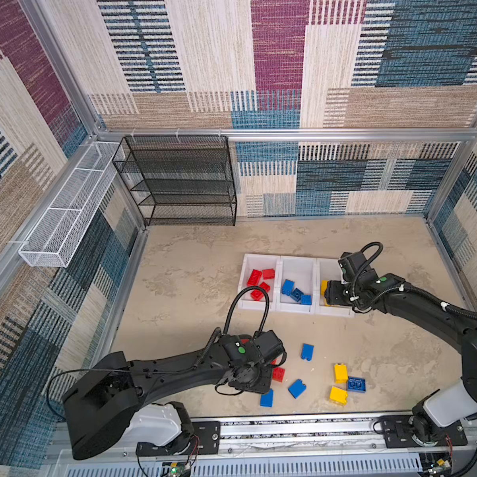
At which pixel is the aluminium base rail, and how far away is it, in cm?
(284, 446), 74.2 cm
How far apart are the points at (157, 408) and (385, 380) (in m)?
0.597
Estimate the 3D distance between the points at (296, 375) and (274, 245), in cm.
47.8
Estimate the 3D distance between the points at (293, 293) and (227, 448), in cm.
45.4
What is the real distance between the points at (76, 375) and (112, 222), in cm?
49.2
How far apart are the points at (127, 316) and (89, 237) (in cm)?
27.5
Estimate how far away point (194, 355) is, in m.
0.535
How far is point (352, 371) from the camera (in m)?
0.853
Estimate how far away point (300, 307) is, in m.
0.946
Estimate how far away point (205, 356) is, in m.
0.545
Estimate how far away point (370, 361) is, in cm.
86.6
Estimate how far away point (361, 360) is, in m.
0.872
